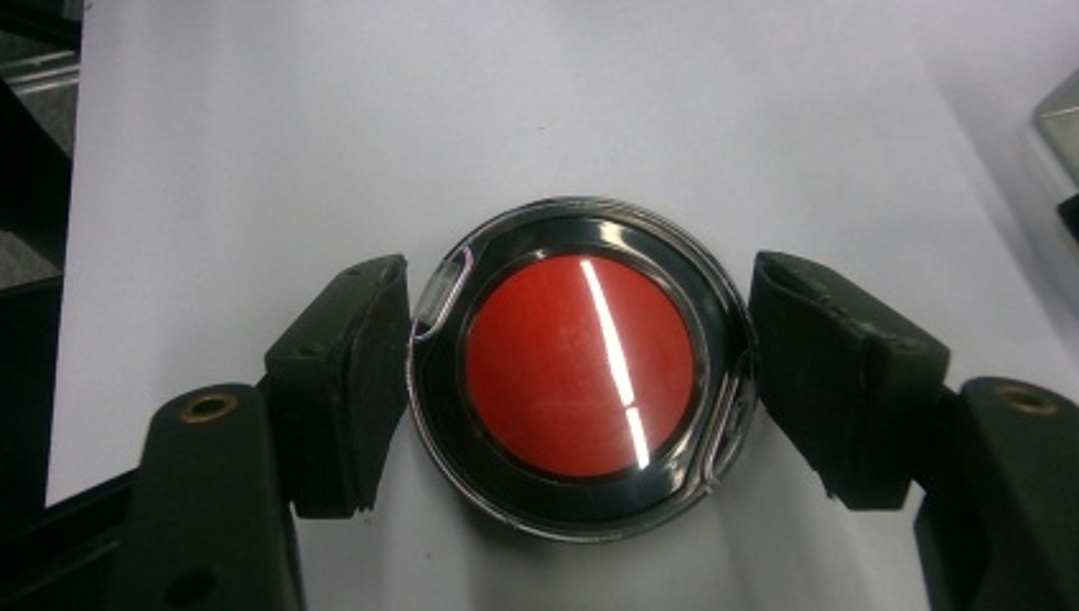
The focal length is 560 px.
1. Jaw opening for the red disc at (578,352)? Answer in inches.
I'd say 1.4 inches.
